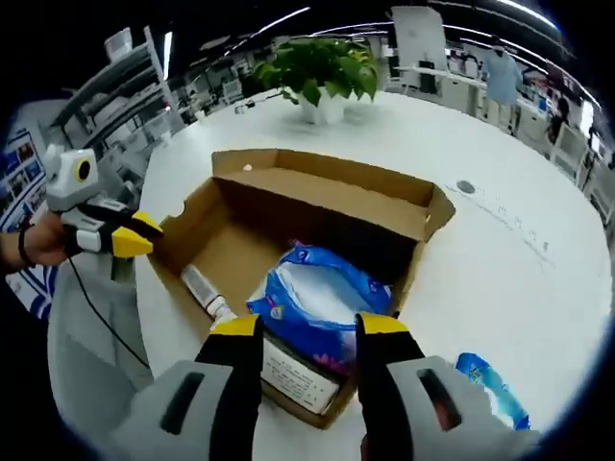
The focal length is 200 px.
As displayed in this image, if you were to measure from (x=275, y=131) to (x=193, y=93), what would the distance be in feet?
19.792

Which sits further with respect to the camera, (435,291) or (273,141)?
(273,141)

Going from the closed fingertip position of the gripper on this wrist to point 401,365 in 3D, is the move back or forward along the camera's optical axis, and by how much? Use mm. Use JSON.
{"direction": "back", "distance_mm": 74}

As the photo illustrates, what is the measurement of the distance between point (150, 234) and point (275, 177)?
0.196m

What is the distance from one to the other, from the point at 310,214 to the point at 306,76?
42.9 cm

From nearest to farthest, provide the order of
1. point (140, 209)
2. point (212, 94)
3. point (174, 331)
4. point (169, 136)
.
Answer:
point (174, 331), point (140, 209), point (169, 136), point (212, 94)

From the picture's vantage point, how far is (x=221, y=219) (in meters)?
0.312

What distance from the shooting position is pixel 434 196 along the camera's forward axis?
0.740ft

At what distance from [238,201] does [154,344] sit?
0.262m

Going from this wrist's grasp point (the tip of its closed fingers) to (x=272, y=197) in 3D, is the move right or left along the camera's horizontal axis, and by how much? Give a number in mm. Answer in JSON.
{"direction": "left", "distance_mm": 52}

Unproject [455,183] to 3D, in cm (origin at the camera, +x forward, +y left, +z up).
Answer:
(30.3, -27.9, 8.2)

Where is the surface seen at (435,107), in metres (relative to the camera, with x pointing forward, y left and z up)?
(0.614, -0.534, 0.504)

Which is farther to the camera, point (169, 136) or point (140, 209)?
point (169, 136)

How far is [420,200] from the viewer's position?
0.265m

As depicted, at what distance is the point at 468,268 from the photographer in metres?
0.200

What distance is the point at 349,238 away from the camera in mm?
192

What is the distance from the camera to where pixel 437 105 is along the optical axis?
63.1 centimetres

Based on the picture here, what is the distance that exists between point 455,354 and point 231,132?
0.918 metres

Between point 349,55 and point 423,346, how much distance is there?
2.043 feet

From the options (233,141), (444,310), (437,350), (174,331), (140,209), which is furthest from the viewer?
(233,141)

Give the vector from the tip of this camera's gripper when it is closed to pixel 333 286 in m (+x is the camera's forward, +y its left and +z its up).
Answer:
(0.043, -0.011, 0.003)

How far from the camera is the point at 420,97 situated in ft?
9.420

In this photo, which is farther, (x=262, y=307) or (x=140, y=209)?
(x=140, y=209)

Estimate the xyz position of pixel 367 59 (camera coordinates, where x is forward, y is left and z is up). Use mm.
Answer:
(409, -168, 478)

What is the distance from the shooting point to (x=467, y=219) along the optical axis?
24.8cm

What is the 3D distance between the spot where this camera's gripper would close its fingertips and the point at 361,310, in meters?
0.044

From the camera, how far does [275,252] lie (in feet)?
0.889
